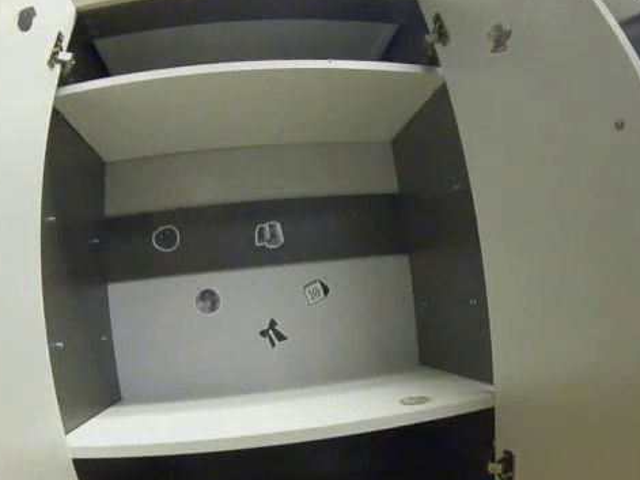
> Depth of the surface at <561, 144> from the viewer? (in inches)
12.9 inches
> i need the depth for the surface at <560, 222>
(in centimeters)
33.6 centimeters
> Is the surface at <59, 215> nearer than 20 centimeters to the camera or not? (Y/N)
N
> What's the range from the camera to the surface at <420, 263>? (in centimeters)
69.4 centimeters
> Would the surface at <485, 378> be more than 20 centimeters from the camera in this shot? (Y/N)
Y
